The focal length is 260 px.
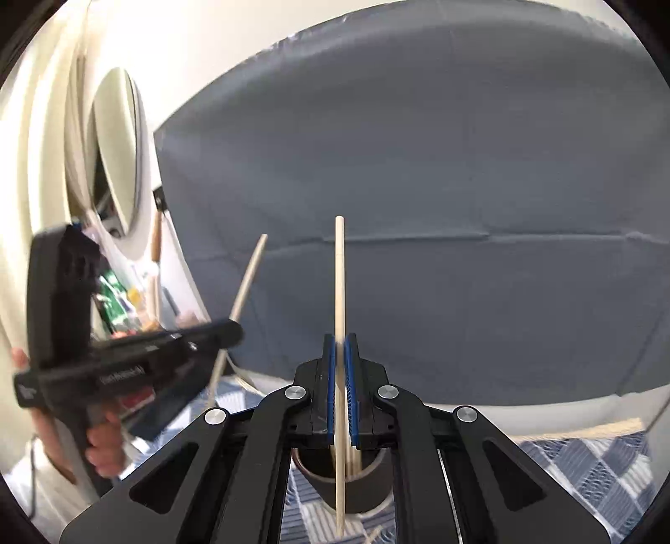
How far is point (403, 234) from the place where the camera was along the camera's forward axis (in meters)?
0.296

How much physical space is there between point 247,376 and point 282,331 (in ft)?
0.870

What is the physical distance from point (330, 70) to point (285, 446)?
1.143 feet

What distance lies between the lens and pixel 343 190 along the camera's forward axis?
304mm

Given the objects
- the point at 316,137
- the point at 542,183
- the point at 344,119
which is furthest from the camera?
the point at 316,137

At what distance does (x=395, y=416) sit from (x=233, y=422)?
50 mm

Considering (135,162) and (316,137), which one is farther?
(135,162)

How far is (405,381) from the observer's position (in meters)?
0.403

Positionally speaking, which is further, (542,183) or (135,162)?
(135,162)

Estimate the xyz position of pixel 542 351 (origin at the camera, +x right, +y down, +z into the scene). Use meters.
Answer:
(0.304, 0.106, 0.272)

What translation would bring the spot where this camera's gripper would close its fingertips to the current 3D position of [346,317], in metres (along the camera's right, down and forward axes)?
(0.019, 0.024, 0.260)

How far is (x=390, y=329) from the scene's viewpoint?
1.202 feet

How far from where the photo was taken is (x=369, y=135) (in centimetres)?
26.1

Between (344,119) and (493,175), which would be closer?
(493,175)

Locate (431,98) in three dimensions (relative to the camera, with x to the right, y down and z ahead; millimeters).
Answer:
(105, -194, 213)

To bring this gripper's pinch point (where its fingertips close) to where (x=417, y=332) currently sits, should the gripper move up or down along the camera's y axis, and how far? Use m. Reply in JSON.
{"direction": "down", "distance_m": 0.041}

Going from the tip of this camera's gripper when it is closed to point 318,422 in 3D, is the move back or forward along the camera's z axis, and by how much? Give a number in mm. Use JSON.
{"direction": "back", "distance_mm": 59}

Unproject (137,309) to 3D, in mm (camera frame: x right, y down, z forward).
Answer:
(-653, 102, 669)

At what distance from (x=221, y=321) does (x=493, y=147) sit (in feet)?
1.007

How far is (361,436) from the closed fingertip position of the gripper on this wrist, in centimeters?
6.5

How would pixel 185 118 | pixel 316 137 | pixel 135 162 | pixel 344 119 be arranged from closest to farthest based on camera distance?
pixel 344 119 < pixel 316 137 < pixel 185 118 < pixel 135 162

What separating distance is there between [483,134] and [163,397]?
2.451 ft

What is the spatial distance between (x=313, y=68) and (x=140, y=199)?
22.53 inches

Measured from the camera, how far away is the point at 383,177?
27.7cm

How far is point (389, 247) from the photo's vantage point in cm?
31.0

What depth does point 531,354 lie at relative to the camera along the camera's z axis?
28.2 centimetres

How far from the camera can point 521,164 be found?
20.1 centimetres
